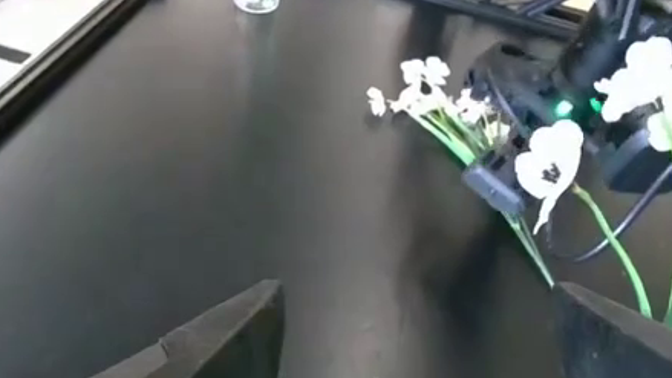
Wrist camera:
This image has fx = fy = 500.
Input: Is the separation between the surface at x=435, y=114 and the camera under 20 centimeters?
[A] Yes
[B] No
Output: B
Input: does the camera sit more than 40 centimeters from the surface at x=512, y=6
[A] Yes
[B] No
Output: A
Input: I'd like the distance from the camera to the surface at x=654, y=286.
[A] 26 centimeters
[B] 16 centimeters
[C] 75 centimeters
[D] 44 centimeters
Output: D
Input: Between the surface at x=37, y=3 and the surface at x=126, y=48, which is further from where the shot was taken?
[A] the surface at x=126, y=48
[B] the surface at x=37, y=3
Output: B
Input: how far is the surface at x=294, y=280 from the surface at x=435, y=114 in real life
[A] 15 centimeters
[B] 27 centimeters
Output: B
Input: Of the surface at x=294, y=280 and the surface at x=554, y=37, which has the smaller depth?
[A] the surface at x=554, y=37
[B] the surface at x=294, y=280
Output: B
